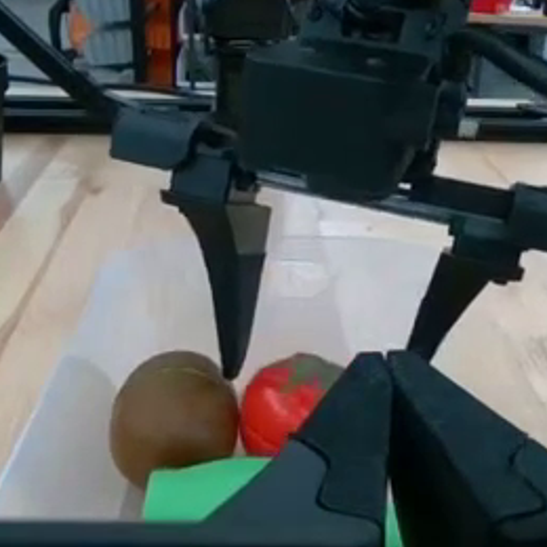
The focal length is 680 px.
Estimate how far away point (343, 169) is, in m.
0.197
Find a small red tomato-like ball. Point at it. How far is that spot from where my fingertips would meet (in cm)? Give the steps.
Where the fingertips would meet: pixel (383, 376), depth ~ 10.9 cm
Small red tomato-like ball: pixel (287, 386), depth ~ 27.8 cm
Ahead = object depth - fingertip depth = 27.8 - 10.9 = 16.9 cm
Right of the fingertips ~ -2.3 cm
Down from the fingertips ~ 3.3 cm
Straight-line distance = sqrt(ahead**2 + right**2 + down**2) = sqrt(16.9**2 + (-2.3)**2 + 3.3**2) = 17.4 cm
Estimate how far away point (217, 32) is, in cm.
64.7
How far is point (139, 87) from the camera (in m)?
0.777
